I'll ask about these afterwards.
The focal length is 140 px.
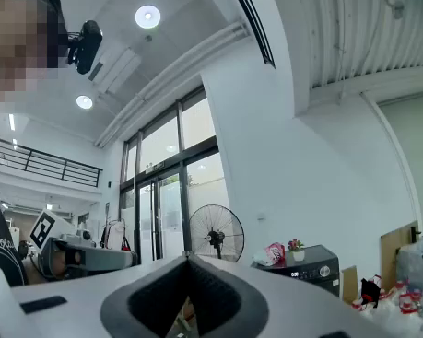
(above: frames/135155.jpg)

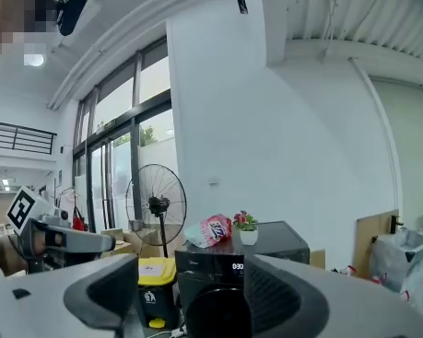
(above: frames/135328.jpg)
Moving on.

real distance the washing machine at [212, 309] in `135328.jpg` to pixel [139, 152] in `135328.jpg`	225cm.
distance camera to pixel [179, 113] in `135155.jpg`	343cm.
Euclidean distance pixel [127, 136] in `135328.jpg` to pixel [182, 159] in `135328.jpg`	147cm.
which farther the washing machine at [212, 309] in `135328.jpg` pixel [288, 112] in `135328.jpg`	Pixel [288, 112] in `135328.jpg`.
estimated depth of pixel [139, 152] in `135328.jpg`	210cm.
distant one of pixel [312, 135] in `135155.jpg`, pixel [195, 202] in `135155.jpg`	Pixel [195, 202] in `135155.jpg`.
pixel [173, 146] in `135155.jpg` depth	319cm.
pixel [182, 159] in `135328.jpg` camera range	150cm.
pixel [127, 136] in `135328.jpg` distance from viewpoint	222cm.
